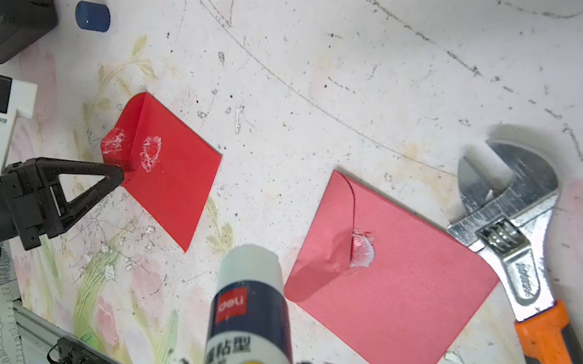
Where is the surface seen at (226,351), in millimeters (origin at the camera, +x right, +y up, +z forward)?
(-17, -39, 88)

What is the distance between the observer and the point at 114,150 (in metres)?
0.364

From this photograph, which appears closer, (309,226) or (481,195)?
(481,195)

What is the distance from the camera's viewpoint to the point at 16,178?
0.279 meters

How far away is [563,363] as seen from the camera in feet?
0.654

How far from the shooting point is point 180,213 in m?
0.346

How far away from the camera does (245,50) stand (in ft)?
0.898

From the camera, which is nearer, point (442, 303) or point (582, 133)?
point (582, 133)

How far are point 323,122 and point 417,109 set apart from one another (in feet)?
0.196

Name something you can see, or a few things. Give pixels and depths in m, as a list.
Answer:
- uncapped glue stick [248,312]: 0.096 m
- dark blue cap [92,15]: 0.332 m

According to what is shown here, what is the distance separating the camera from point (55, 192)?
0.311 meters

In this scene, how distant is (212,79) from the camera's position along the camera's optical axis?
295 mm

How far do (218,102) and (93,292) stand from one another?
348 mm

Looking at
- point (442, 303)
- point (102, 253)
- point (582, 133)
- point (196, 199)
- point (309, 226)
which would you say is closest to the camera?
point (582, 133)

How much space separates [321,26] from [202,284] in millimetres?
245

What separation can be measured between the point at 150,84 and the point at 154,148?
59 millimetres

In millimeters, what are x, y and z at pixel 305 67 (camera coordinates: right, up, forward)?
(8, 74, 252)

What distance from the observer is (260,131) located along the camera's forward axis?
0.922 ft
